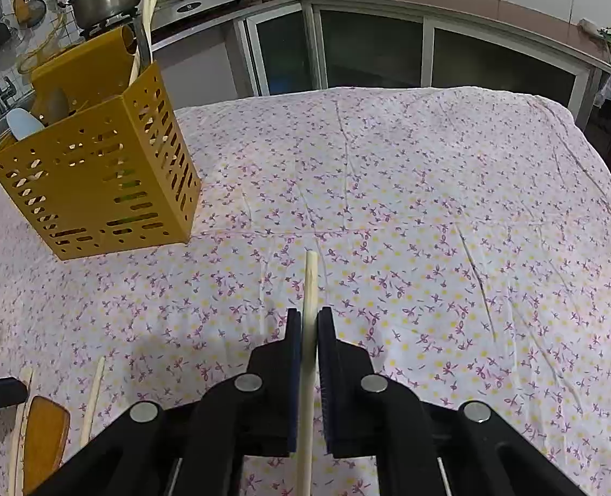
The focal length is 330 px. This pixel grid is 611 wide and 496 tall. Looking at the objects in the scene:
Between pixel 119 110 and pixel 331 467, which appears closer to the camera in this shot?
pixel 331 467

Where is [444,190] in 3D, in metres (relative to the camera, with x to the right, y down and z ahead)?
(0.113, -0.046, 0.253)

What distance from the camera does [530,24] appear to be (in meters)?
0.647

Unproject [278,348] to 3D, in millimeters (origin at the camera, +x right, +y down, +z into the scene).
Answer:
(-8, 30, 98)

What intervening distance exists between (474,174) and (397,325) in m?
0.163

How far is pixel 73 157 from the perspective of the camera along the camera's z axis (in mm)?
185

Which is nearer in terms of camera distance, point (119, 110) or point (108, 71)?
point (119, 110)

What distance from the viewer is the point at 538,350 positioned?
0.529 feet

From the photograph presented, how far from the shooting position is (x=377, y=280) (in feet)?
0.699

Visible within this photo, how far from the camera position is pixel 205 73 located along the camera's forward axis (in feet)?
3.365

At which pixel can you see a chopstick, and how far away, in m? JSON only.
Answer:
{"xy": [310, 281], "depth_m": 0.130}

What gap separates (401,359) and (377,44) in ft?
3.859

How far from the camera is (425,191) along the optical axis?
0.837 ft

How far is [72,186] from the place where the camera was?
20.3 centimetres

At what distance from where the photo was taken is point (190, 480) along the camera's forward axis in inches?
1.91

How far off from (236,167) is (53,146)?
0.566 feet

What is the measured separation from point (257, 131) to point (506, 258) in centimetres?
27.2

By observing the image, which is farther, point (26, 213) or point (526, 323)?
point (26, 213)
